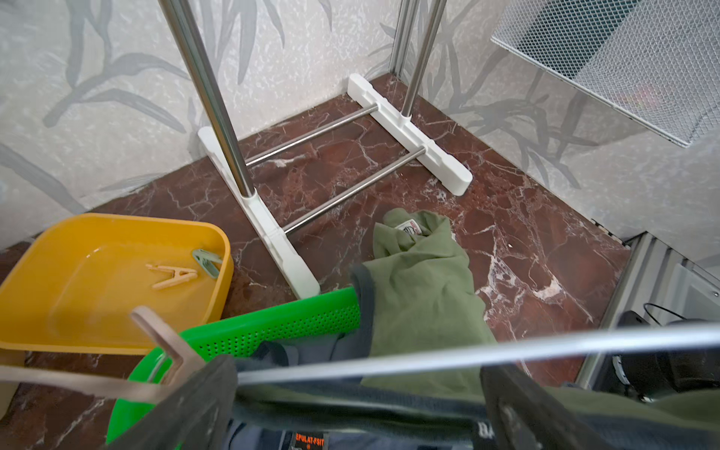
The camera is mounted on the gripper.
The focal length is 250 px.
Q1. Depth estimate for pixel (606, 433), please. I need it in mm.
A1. 146

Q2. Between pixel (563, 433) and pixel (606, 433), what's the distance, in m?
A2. 0.146

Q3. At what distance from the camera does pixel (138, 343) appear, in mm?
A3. 334

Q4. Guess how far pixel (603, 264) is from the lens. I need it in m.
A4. 0.490

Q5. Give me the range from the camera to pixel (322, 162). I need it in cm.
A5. 53.8

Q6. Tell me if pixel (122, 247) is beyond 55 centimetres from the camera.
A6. no

